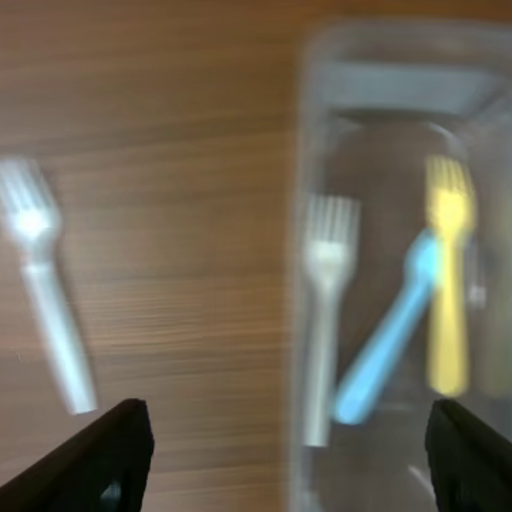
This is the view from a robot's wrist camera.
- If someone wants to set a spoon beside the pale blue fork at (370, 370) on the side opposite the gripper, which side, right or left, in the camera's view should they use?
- Right.
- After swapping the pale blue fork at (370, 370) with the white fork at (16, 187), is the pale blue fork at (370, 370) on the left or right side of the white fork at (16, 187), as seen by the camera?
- Left.
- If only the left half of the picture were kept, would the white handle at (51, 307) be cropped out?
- No.
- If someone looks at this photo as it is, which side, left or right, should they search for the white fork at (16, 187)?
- Left.
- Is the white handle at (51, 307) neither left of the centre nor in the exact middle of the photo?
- No.
